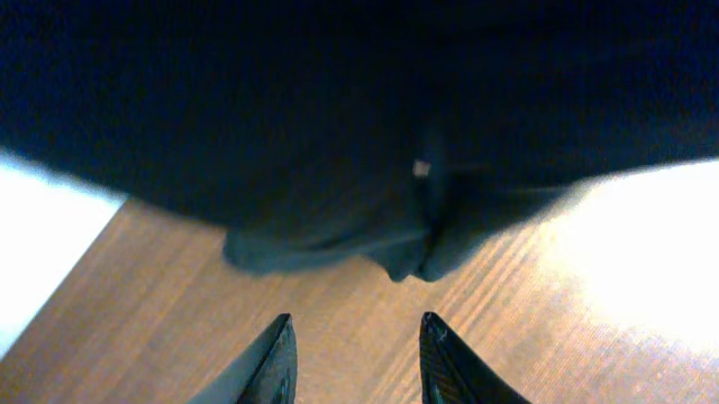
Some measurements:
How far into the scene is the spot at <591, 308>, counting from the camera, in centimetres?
roughly 32.8 centimetres

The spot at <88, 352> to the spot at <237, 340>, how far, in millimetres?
roughly 197 millimetres

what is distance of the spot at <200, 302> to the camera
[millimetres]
roughly 411 millimetres

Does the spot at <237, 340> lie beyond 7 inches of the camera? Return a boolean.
true

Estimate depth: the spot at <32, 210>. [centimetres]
roughly 37.5 centimetres

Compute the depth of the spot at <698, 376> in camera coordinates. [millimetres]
roughly 302 millimetres

